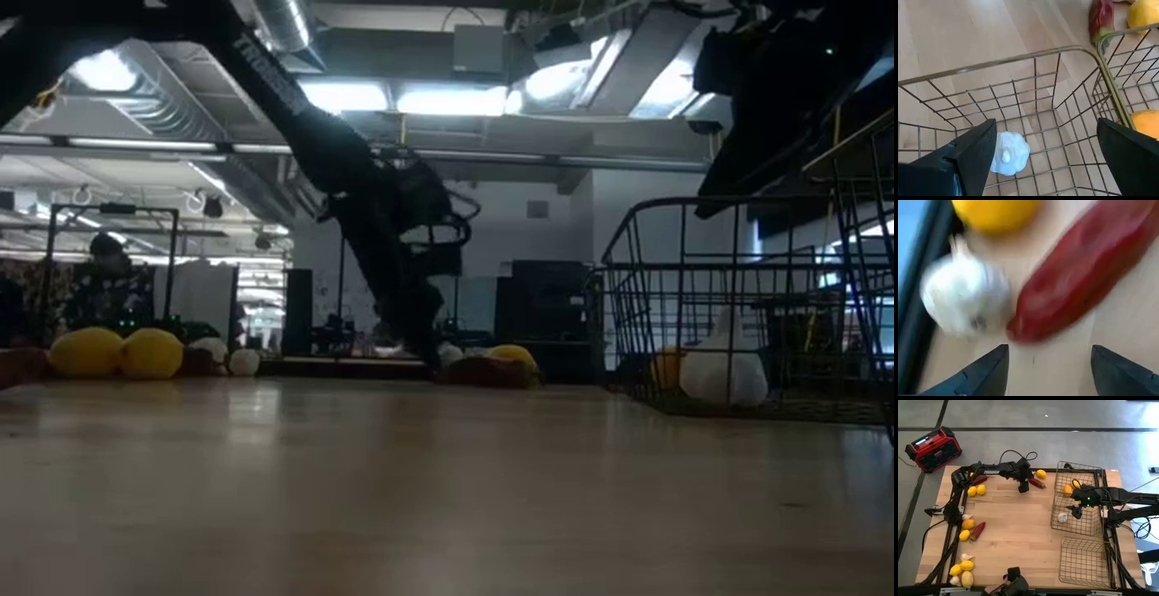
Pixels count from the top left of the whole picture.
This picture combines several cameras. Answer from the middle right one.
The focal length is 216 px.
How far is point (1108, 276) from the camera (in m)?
0.109
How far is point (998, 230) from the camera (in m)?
0.128
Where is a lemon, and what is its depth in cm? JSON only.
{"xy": [995, 208], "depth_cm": 11.6}
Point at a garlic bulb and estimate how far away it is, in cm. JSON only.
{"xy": [965, 293], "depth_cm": 10.7}
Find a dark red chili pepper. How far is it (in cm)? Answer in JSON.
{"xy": [1091, 263], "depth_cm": 10.4}
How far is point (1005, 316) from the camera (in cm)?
13.0
